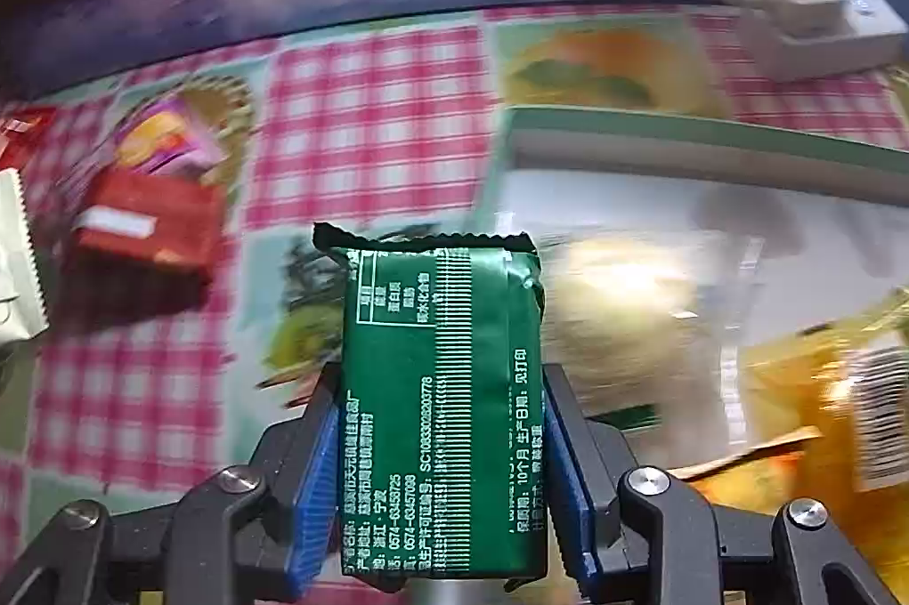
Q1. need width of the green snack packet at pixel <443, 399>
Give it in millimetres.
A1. 38mm

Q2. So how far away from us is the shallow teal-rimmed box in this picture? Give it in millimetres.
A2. 202mm

